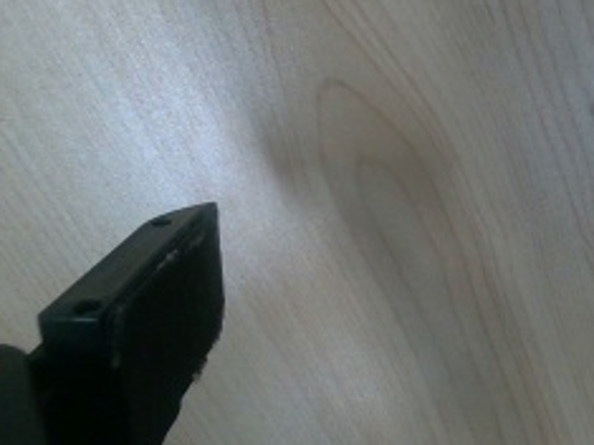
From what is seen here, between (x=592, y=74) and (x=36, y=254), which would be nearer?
(x=592, y=74)

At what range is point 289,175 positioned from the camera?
0.15m

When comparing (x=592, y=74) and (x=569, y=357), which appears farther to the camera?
(x=569, y=357)

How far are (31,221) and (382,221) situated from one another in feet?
0.30

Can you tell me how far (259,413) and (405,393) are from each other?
0.04m

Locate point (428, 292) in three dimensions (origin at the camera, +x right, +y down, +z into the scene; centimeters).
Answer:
(3.7, 2.0, 15.3)

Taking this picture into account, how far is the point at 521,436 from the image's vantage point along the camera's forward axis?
0.16 meters

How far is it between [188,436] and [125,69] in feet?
0.35

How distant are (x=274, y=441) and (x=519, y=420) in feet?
0.25

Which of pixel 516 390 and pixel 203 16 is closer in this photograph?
pixel 203 16

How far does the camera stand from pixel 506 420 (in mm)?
163

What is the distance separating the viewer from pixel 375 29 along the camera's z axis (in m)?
0.13

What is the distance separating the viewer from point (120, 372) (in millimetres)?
71

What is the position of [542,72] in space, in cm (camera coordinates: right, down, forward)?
(6.3, -3.9, 13.3)

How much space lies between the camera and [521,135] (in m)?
0.14

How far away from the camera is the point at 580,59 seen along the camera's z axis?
0.13 metres

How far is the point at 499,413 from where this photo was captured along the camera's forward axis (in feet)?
0.53

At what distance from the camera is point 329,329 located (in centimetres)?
15.8

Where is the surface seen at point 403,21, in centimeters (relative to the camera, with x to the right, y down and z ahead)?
(2.6, -5.0, 13.3)

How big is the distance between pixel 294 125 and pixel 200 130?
0.078 feet

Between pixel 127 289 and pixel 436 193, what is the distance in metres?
0.09
